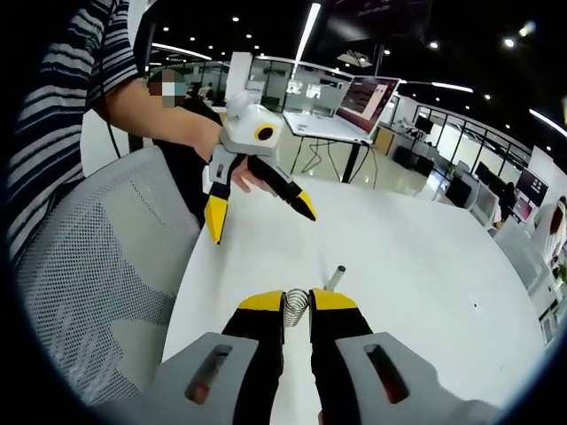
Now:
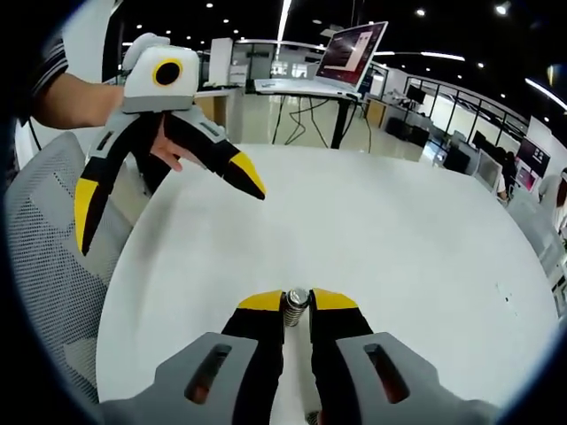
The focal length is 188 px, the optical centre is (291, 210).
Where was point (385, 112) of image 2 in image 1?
[393, 140]
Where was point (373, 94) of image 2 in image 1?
[383, 121]
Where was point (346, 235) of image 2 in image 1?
[353, 248]
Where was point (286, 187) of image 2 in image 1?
hidden
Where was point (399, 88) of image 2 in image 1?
[408, 116]
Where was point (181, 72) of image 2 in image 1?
[273, 133]
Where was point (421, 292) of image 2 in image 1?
[400, 287]
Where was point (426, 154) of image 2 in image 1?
[430, 183]
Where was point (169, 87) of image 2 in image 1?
[264, 141]
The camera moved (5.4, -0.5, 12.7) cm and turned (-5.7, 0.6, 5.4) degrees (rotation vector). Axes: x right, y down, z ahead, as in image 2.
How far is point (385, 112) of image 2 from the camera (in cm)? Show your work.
Same point in image 1: (393, 140)
Lens distortion: too large to triangulate
Depth ~ 375.9 cm
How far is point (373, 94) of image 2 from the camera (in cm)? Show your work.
Same point in image 1: (383, 121)
Lens distortion: too large to triangulate
Depth ~ 409.6 cm
